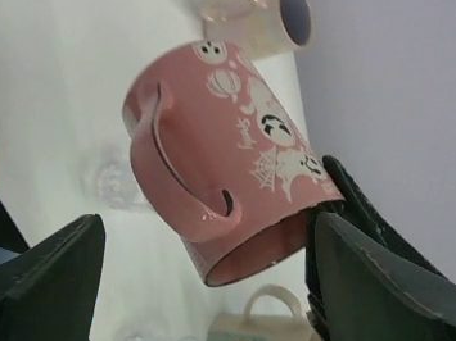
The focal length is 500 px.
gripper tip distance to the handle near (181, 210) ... 6.7cm
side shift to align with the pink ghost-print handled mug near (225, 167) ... Right: 0.8cm
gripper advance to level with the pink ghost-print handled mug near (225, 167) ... 6.7cm
